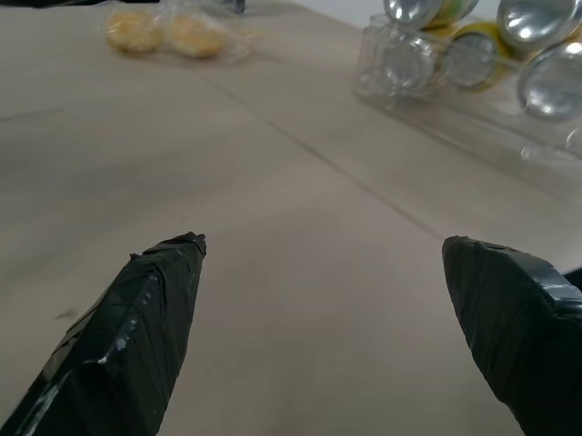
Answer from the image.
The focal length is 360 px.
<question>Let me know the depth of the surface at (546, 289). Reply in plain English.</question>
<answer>The distance from the camera to the surface at (546, 289) is 2.5 in.</answer>
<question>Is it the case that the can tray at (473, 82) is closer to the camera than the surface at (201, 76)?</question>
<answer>Yes.</answer>
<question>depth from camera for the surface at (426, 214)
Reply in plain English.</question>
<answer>Seen from the camera, the surface at (426, 214) lies at a depth of 9.7 in.</answer>
